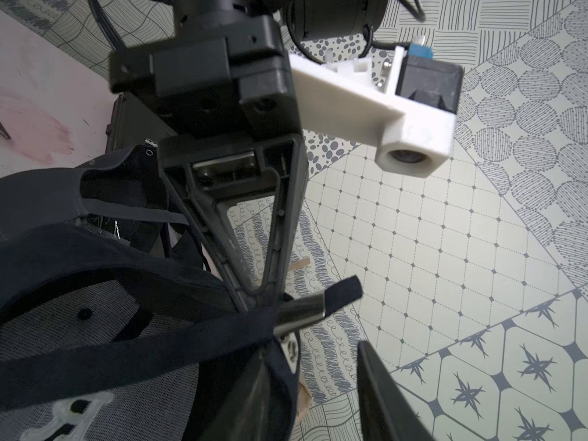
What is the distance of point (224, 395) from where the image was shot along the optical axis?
0.452 feet

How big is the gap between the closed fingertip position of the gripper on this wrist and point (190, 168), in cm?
8.9

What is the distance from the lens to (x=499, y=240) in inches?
16.30

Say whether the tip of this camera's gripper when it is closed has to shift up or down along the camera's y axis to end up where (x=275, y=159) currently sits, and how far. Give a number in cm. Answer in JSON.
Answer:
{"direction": "up", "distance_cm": 7.5}

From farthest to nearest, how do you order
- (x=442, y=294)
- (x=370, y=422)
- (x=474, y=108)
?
(x=474, y=108) > (x=442, y=294) > (x=370, y=422)

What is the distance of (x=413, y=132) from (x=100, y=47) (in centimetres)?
77.0

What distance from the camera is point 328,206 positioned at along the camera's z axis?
566 millimetres

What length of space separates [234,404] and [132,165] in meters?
0.374

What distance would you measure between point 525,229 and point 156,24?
0.870 metres

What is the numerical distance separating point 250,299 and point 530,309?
49.6 cm

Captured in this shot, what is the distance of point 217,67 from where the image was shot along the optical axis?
0.086 m

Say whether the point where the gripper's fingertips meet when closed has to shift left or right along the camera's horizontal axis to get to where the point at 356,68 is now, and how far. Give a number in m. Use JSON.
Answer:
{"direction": "right", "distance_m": 0.024}

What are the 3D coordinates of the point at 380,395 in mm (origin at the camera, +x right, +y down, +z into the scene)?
(25, 46, 69)

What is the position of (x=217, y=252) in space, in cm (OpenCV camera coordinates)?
(-3.5, 1.4, 11.7)

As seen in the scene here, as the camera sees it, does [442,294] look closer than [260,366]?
No

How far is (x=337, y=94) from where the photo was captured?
0.369ft

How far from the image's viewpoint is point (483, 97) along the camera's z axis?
47.0 centimetres

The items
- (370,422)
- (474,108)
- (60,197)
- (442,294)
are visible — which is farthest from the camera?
(474,108)

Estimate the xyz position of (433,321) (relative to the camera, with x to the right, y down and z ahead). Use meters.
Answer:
(0.254, 0.171, 0.433)

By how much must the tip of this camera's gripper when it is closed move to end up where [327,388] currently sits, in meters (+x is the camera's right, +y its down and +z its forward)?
(0.061, 0.258, 0.390)

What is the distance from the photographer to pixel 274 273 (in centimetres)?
11.4

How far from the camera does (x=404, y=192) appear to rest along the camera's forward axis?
50.1cm

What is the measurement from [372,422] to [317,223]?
0.498 metres

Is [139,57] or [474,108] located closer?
[139,57]

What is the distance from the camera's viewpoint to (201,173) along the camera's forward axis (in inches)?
4.45

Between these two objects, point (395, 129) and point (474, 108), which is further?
point (474, 108)

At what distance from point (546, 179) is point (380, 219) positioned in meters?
0.289
